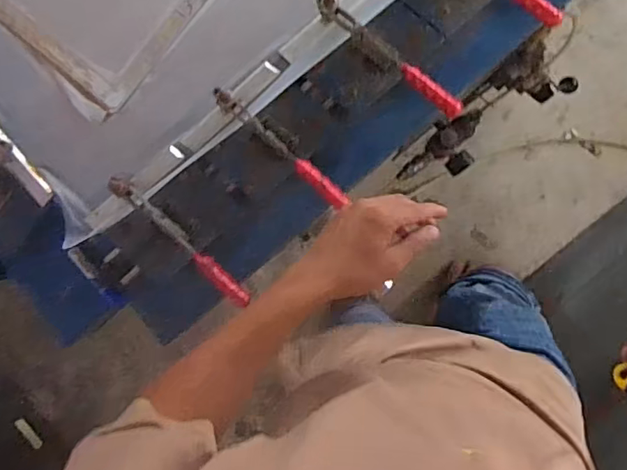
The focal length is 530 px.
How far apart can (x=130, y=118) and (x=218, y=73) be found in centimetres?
13.3

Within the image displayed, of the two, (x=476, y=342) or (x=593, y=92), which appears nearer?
(x=476, y=342)

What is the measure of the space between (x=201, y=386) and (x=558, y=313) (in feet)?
3.427

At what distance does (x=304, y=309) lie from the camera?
0.474 m

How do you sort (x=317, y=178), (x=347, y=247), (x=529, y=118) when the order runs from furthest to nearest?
1. (x=529, y=118)
2. (x=317, y=178)
3. (x=347, y=247)

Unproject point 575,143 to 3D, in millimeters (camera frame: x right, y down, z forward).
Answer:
(658, -240, 1387)

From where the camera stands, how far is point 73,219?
67.9 centimetres

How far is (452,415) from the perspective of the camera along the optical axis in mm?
422

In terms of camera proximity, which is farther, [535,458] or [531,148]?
[531,148]

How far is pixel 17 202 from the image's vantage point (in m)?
0.704

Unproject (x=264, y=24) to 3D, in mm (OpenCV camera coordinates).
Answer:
(-68, -289, 691)

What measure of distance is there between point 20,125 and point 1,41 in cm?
12.8

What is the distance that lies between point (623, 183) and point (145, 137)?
123.6cm

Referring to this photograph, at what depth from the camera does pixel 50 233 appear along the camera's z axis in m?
0.767

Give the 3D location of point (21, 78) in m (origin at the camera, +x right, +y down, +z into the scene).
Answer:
(-0.402, -0.216, 0.680)

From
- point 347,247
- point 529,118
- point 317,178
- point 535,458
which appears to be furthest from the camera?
point 529,118

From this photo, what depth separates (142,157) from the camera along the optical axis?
0.676m

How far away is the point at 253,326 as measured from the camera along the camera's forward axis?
0.470 m

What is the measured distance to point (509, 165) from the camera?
139.7 centimetres

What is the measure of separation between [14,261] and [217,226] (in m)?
0.312

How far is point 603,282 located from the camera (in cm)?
125.0

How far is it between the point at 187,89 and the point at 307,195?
8.50 inches

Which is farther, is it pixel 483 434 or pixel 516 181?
pixel 516 181
